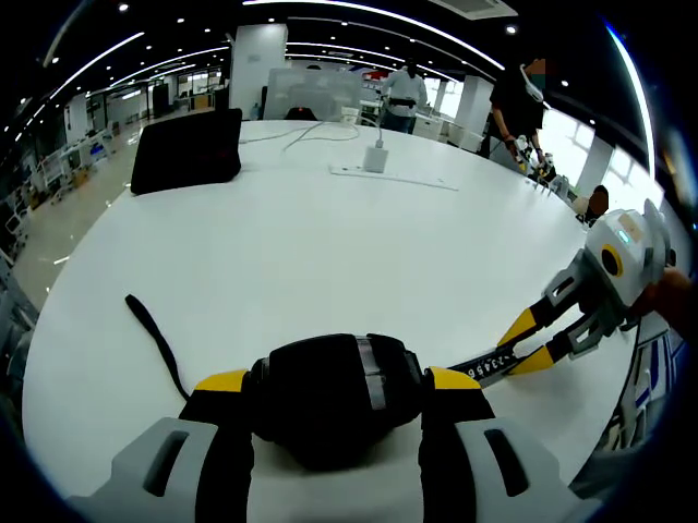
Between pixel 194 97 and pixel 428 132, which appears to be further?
pixel 194 97

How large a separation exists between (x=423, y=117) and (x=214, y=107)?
4.082m

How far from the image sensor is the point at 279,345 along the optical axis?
0.170 meters

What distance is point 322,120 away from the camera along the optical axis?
0.899 metres

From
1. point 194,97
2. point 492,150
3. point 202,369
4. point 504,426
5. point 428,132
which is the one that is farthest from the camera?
point 194,97

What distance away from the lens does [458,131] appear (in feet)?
14.133

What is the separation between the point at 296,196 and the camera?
33.4cm

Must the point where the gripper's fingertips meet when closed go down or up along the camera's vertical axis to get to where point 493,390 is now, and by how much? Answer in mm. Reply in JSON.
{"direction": "down", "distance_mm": 56}

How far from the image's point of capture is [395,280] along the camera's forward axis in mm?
238

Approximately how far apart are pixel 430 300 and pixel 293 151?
0.452 m

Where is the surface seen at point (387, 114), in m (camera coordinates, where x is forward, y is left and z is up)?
(2.434, -0.571, 1.913)

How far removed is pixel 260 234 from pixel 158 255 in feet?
0.441

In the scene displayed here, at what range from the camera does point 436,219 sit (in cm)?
35.0

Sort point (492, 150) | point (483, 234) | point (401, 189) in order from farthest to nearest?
1. point (492, 150)
2. point (401, 189)
3. point (483, 234)

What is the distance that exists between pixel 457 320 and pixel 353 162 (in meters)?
0.403

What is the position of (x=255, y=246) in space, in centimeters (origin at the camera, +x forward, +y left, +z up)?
(24.5, 9.7, 2.1)

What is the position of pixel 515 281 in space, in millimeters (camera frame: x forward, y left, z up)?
(271, -255, -24)

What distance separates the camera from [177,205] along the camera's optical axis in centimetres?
28.8

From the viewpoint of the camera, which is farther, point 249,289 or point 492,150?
point 492,150

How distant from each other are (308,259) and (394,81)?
3.002 m

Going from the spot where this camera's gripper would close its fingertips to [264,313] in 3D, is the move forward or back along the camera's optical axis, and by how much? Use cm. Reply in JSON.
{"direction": "forward", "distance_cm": 7.3}

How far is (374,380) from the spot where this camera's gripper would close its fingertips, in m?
0.041

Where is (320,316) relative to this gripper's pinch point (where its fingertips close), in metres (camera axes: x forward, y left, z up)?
(0.080, 0.023, 0.015)

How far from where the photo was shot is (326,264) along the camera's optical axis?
9.48 inches

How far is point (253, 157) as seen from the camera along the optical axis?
1.466 ft

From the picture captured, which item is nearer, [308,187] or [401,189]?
[308,187]

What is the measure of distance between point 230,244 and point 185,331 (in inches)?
4.56
